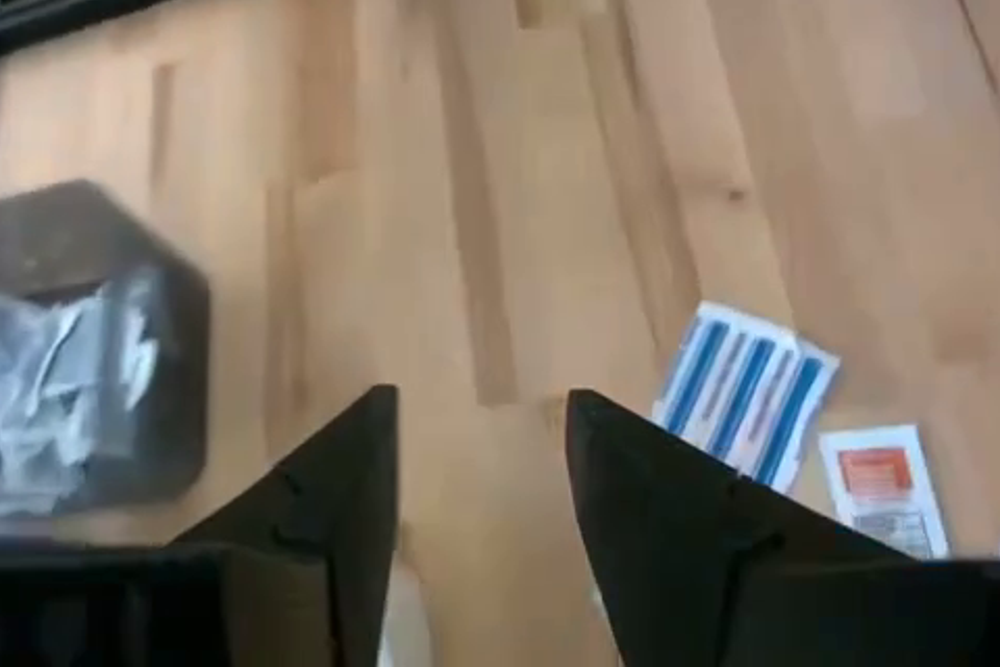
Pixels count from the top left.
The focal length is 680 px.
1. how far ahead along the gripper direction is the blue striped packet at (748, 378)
5.5 in or so.
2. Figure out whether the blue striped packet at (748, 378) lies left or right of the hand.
From what I can see, right.
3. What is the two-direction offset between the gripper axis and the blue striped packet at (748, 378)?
Go 4.6 in to the right and 2.5 in down.
